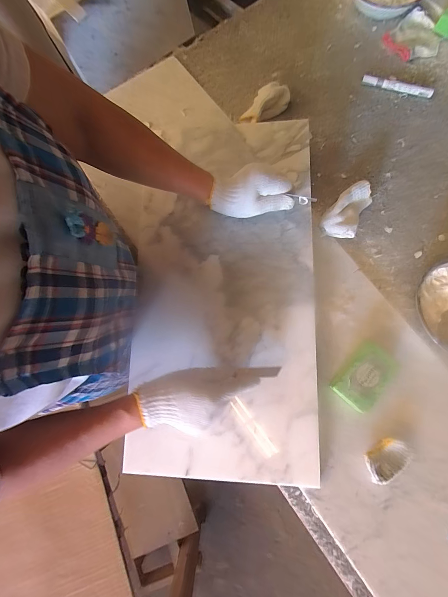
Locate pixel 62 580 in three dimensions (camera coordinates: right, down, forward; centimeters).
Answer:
(-29.8, 52.0, 49.8)

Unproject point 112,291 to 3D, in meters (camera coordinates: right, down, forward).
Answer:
(-0.116, -0.007, 0.281)

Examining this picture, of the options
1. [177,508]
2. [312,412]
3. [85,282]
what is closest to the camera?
[85,282]

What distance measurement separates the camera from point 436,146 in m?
0.535

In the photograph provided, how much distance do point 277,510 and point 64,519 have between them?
845 mm

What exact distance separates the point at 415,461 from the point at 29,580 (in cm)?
70.6

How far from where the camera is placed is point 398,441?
40.2 centimetres

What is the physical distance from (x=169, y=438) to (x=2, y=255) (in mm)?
350

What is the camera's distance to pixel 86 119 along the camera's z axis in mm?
320

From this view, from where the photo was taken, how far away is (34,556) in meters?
0.509

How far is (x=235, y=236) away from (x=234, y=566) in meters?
1.266

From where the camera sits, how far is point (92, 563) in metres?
0.503

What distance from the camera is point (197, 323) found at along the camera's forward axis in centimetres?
45.2

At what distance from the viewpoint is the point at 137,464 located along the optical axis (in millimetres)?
424

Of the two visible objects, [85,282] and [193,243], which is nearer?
[85,282]

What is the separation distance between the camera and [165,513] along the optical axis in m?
0.867

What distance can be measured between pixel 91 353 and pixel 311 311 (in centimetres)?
31.8

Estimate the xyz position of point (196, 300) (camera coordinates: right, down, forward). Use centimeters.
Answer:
(-4.7, 0.3, 45.8)

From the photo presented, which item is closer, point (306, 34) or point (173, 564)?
point (306, 34)

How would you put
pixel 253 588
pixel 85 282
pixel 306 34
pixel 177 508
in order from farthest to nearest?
pixel 253 588
pixel 177 508
pixel 306 34
pixel 85 282

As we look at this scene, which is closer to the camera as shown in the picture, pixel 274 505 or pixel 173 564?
pixel 173 564

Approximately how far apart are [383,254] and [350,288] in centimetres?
9.4

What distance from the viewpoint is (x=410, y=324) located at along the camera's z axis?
1.500 feet
